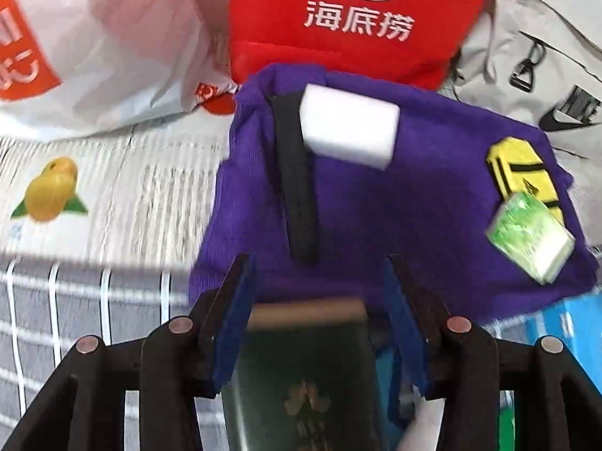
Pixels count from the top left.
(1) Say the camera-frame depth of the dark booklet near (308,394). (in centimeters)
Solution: 12.9
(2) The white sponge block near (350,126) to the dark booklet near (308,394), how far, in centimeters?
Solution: 19.2
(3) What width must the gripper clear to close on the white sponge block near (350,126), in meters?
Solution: 0.056
